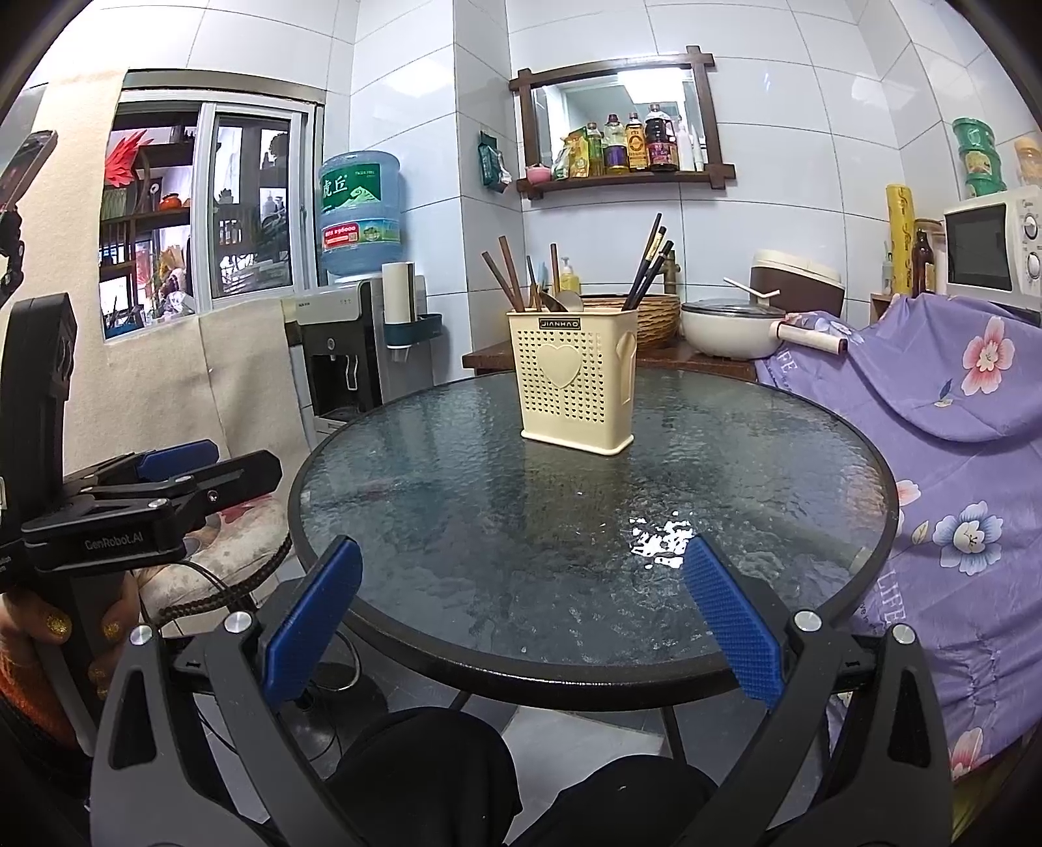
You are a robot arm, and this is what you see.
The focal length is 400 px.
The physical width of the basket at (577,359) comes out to 13.8 cm.
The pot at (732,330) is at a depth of 81.5 cm.
